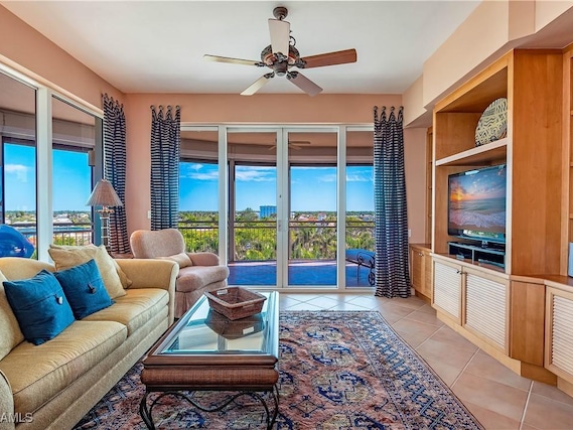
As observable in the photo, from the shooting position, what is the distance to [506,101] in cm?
280

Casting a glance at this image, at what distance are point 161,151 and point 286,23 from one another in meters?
2.90

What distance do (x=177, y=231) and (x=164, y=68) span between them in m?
2.03

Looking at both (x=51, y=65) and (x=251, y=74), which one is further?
(x=251, y=74)

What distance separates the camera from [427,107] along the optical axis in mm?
3688

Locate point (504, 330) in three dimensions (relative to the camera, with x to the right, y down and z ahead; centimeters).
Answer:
(171, 91, 249)

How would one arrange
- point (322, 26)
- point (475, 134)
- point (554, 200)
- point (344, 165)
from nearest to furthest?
point (554, 200), point (322, 26), point (475, 134), point (344, 165)

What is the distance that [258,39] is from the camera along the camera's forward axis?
3127 mm

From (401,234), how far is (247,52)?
3089 millimetres

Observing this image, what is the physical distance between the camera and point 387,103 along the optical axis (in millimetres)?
4627

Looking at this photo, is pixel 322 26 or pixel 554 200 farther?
pixel 322 26

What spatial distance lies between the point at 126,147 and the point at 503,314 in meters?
4.90

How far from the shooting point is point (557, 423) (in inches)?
72.3

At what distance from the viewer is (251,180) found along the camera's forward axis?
488 centimetres

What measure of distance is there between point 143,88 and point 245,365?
416 cm

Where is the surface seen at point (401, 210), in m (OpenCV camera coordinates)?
(1.64, -0.06, 4.54)

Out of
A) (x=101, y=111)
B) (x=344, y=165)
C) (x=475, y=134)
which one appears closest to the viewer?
(x=475, y=134)

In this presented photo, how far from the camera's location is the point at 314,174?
4.89m

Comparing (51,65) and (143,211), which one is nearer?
(51,65)

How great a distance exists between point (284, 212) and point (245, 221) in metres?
0.63

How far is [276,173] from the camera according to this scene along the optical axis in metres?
4.82

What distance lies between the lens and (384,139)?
455cm

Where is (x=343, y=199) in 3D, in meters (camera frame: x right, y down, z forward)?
(0.87, -0.23, 4.80)
